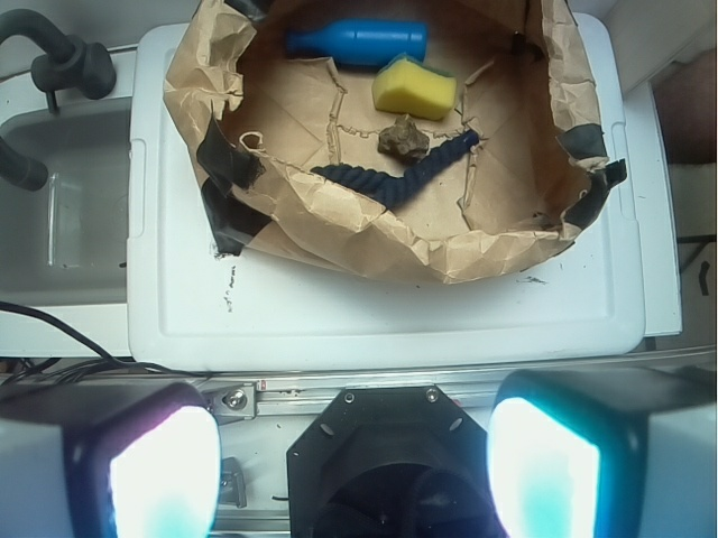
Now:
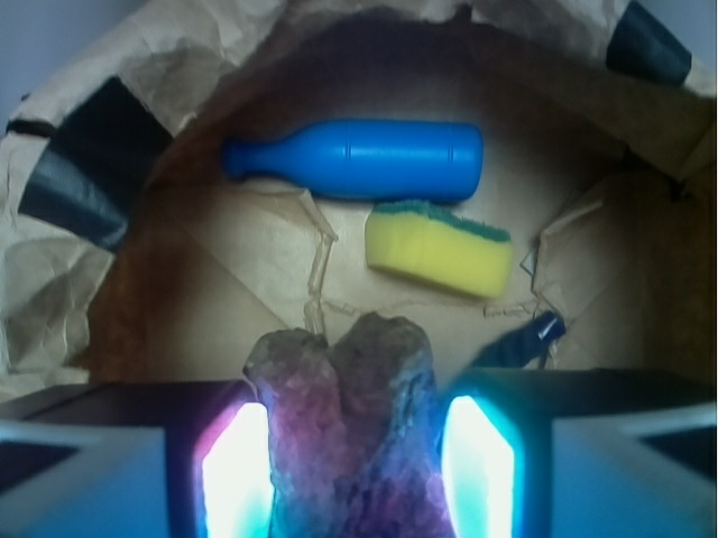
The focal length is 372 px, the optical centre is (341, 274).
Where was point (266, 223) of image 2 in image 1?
[305, 81]
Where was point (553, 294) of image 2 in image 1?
[474, 123]
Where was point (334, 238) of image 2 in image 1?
[345, 91]
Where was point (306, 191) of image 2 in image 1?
[331, 58]
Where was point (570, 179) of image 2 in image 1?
[482, 62]
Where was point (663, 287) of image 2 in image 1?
[539, 116]
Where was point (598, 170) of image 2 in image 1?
[499, 57]
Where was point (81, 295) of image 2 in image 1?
[237, 51]
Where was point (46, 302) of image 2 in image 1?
[226, 45]
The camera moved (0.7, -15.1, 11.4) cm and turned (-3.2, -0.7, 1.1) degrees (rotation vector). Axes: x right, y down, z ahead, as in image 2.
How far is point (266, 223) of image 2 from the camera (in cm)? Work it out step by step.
Same point in image 1: (305, 81)
Lens distortion: small
Without the rotation = (305, 81) rotated by (3.2, 0.7, -1.1) degrees = (305, 55)
Shift in y = 55 - 223 = -168 px
Pixels from centre = 55 - 274 = -219 px
Depth = (focal length * move down - pixels from centre * move ahead) / shift = (372 * (-15.1) - (-219) * 11.4) / (-168) = (-5617.2 - (-2496.6)) / (-168) = -3120.6 / (-168) = 18.6 cm
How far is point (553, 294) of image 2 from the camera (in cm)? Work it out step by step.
Same point in image 1: (474, 123)
Lens distortion: small
Without the rotation = (474, 123) rotated by (3.2, 0.7, -1.1) degrees = (479, 95)
Shift in y = 95 - 294 = -199 px
Pixels from centre = 95 - 274 = -179 px
Depth = (focal length * move down - pixels from centre * move ahead) / shift = (372 * (-15.1) - (-179) * 11.4) / (-199) = (-5617.2 - (-2040.6)) / (-199) = -3576.6 / (-199) = 18.0 cm
